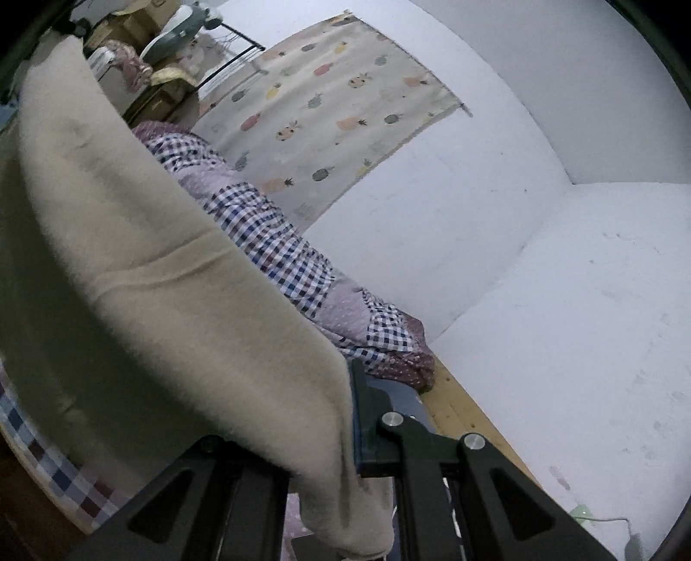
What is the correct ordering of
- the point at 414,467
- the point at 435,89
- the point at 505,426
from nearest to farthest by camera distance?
the point at 414,467
the point at 505,426
the point at 435,89

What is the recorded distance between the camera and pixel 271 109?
1.281 metres

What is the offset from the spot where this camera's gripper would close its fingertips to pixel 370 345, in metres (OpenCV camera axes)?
(0.126, 0.162, 1.000)

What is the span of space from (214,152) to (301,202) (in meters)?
0.581

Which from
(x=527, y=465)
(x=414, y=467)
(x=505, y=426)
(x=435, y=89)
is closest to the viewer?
(x=414, y=467)

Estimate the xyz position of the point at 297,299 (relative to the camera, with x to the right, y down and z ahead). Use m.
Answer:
(-0.170, 0.002, 1.030)

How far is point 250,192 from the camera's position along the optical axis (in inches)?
42.98

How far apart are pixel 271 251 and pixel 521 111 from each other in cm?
215.9

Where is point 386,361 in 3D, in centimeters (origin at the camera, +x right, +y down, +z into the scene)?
(20.3, 27.9, 115.9)

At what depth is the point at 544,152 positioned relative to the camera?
4.659 ft

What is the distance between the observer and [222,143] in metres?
1.307

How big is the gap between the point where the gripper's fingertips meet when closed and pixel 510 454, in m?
0.962

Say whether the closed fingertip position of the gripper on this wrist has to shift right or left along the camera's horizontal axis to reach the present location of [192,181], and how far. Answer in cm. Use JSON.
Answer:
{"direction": "left", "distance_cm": 59.9}

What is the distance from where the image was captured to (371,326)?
1148 mm

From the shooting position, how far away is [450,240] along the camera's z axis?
1.548 meters

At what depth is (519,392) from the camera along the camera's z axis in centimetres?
89.4

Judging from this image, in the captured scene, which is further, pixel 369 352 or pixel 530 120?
pixel 530 120

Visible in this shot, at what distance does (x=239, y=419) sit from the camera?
6.7cm

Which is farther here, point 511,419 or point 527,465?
point 511,419

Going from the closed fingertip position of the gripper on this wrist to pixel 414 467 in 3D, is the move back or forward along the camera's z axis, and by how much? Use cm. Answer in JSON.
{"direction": "back", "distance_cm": 6.8}

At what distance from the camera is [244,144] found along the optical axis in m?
1.324

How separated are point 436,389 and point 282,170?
1.462 meters

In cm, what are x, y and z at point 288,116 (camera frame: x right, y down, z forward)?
(-31.7, -110.4, 130.5)

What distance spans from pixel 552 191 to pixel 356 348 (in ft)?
6.593

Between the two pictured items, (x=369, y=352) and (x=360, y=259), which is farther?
(x=360, y=259)

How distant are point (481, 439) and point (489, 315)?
1.607 meters

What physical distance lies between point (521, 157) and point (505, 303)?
113.5cm
